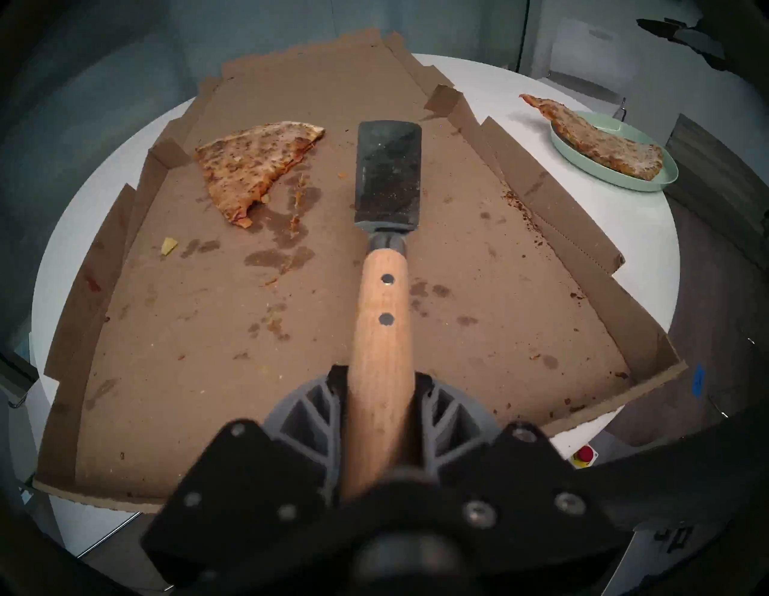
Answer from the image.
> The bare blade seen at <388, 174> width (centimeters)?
4.7 cm.
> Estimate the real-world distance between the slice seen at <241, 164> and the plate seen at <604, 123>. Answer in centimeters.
52.0 cm.
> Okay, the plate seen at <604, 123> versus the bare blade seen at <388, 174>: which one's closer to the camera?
The bare blade.
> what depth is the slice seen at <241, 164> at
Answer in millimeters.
331 mm.
